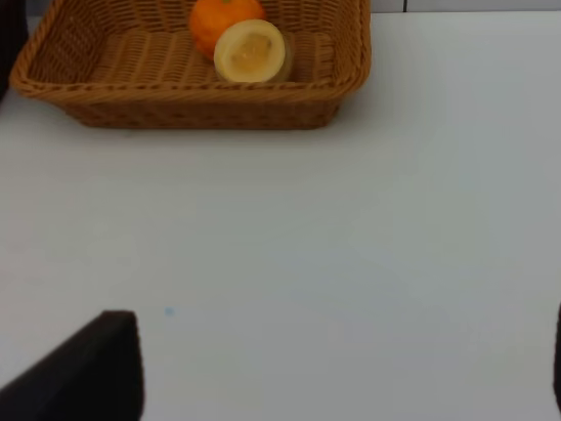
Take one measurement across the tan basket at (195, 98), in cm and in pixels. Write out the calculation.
Real span: about 28.7 cm
Edge pixels: (23, 48), (371, 48)
Apparent span = 371 - 23 = 348 px
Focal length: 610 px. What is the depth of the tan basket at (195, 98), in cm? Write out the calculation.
Distance = focal length * real span / apparent span = 610 * 28.7 / 348 = 50.3 cm
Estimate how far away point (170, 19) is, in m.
0.618
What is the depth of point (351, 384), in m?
0.371
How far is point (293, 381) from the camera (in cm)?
37.4
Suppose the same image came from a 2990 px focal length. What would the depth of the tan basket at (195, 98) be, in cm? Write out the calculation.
Distance = focal length * real span / apparent span = 2990 * 28.7 / 348 = 246.6 cm
